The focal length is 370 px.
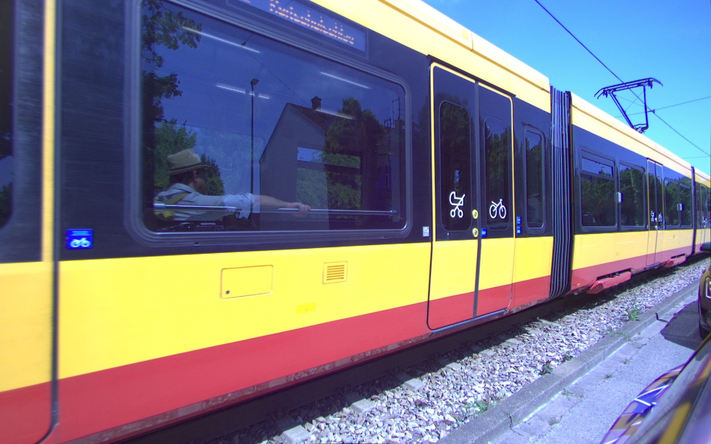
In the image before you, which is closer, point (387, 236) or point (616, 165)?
point (387, 236)

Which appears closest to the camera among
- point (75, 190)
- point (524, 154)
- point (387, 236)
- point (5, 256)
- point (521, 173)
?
point (5, 256)

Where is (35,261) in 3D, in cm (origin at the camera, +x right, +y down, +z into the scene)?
(-132, 18, 153)

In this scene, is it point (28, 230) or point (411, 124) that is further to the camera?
point (411, 124)

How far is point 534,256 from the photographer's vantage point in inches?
179

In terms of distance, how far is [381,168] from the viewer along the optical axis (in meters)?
2.94

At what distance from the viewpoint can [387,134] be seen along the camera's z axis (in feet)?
9.56

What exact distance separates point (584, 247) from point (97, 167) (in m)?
6.21

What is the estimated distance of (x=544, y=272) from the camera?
15.5ft

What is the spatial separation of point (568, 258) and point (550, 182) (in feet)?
4.08

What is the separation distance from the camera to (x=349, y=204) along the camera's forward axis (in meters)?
3.79

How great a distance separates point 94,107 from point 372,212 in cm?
310

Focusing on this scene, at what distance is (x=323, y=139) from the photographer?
4.68 metres

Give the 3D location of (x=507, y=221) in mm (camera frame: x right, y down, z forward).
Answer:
(1729, 35, 4047)

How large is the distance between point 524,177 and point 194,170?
3679mm

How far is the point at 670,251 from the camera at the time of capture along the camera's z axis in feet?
31.2

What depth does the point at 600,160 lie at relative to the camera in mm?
6146

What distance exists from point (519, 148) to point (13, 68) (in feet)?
16.8

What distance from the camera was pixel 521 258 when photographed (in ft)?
14.1

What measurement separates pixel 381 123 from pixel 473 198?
1.16 metres

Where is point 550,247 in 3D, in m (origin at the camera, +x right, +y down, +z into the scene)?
(2.62, 0.37, 4.81)

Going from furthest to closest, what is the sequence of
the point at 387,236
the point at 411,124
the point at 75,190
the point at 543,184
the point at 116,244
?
the point at 543,184
the point at 411,124
the point at 387,236
the point at 75,190
the point at 116,244
